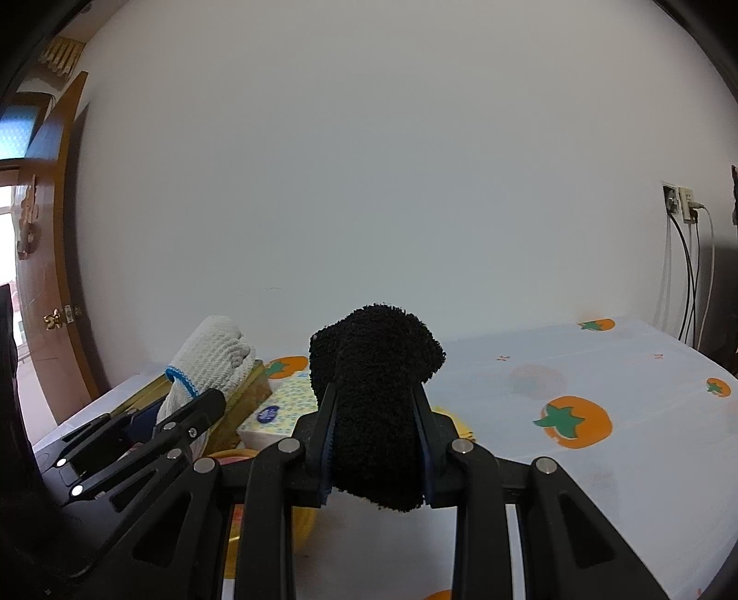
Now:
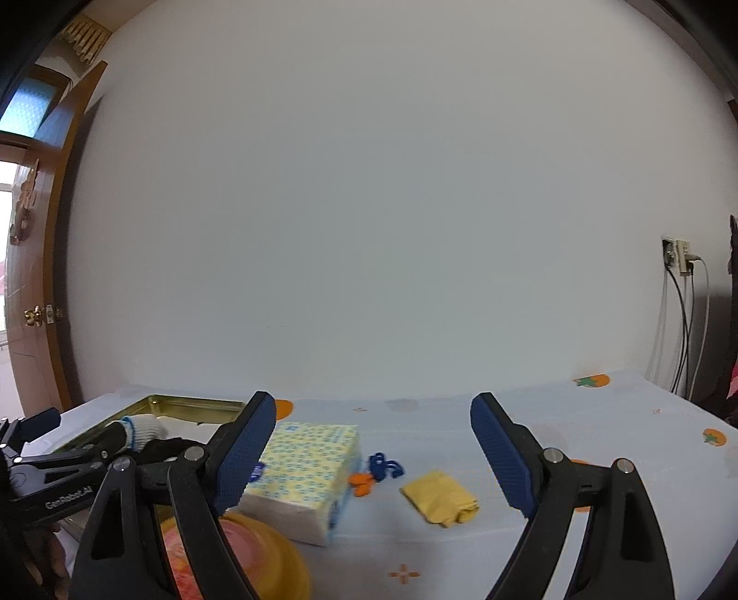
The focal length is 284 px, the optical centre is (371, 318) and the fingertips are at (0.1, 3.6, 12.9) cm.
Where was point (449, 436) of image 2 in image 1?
[447, 376]
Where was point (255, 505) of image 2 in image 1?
[264, 442]
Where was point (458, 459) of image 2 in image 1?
[456, 395]
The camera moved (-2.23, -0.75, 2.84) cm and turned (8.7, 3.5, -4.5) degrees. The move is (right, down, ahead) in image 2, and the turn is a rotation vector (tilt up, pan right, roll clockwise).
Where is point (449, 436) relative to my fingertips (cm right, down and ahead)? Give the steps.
Same point in image 1: (447, 376)
Lens distortion: too large to triangulate
Depth by eye ~ 32.8 cm
Right of the camera ~ 9.8 cm
Down from the camera ~ 15.0 cm
Offset = (right, down, depth) - fingertips = (9.8, 15.0, 32.8) - (0.1, 3.6, 12.9) = (9.7, 11.4, 19.9) cm
Is that point where the fingertips would close? no
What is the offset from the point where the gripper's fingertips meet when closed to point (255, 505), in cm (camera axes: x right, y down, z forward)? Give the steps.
Same point in image 1: (264, 442)
Lens distortion: too large to triangulate
Depth by eye ~ 15.8 cm
Right of the camera ~ -8.4 cm
Down from the camera ~ 13.4 cm
Offset = (right, down, depth) - fingertips = (-8.4, 13.4, 15.8) - (0.1, 3.6, 12.9) = (-8.5, 9.8, 2.9) cm
Is that point where the fingertips would close? no
